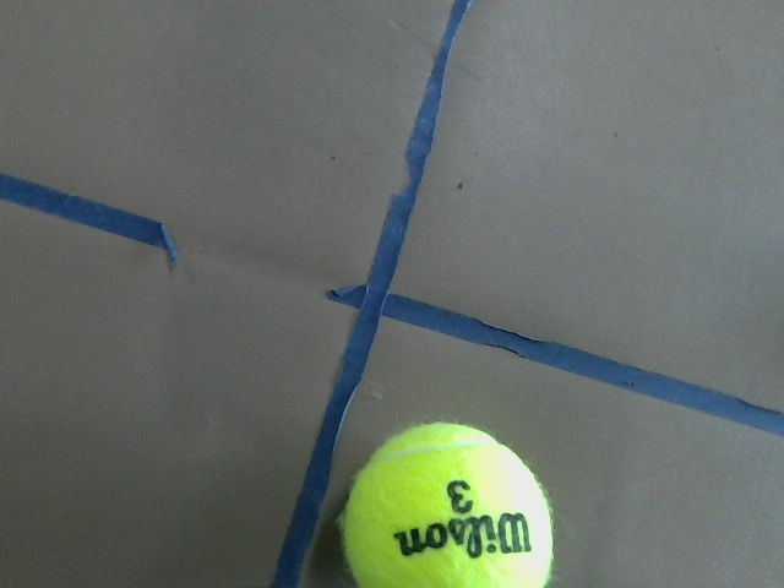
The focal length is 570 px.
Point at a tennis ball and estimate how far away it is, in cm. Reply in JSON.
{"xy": [447, 511], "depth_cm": 16.6}
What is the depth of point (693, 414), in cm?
24.0
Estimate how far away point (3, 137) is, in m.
0.230
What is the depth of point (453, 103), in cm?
24.7
